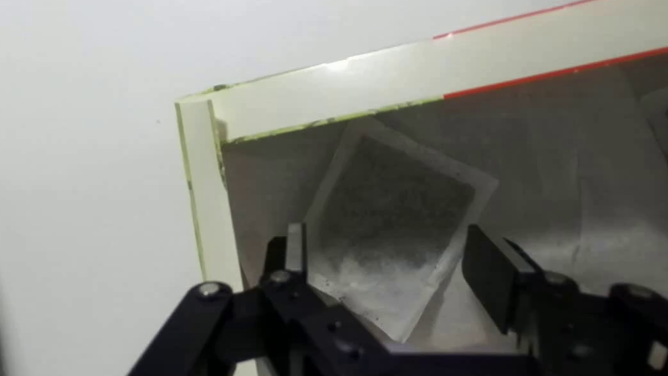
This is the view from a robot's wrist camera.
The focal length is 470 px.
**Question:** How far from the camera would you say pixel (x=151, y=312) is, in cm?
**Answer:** 30.8 cm.

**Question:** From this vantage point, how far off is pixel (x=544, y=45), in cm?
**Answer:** Somewhere near 13.2 cm.

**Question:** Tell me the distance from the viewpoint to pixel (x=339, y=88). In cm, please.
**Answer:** Roughly 14.5 cm from the viewpoint.

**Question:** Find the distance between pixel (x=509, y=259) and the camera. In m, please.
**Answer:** Around 0.139 m.

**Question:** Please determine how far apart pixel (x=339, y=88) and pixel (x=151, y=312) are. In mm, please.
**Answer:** Close to 236 mm.

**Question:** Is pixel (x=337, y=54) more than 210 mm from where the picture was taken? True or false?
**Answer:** True.

